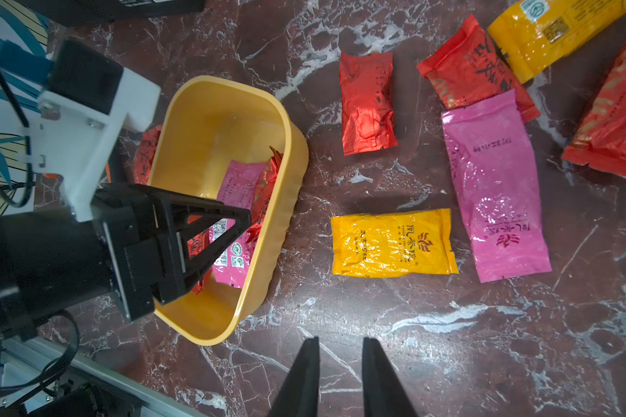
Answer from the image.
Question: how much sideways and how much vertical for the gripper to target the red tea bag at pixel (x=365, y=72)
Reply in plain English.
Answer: Translate 2.4 centimetres to the right and 9.5 centimetres up.

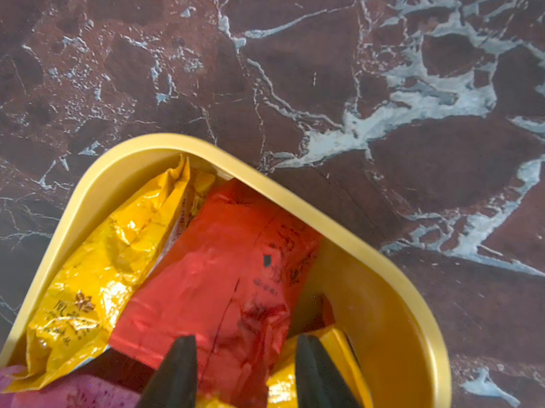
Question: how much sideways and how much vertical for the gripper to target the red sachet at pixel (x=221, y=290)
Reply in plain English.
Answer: Translate 0.8 centimetres to the left and 0.2 centimetres up.

